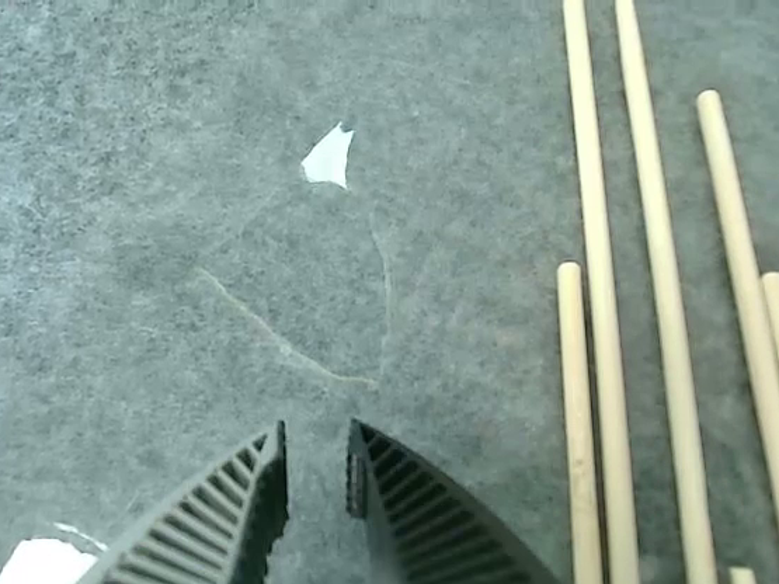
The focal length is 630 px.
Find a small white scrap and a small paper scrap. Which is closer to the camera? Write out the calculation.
Small white scrap: pixel (326, 162), depth ≈ 17.9 cm
Small paper scrap: pixel (45, 567), depth ≈ 15.0 cm
Comparison: 15.0 < 17.9
Closer to the camera: small paper scrap
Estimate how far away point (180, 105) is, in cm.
18.6
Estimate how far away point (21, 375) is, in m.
0.164
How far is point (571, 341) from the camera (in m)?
0.158
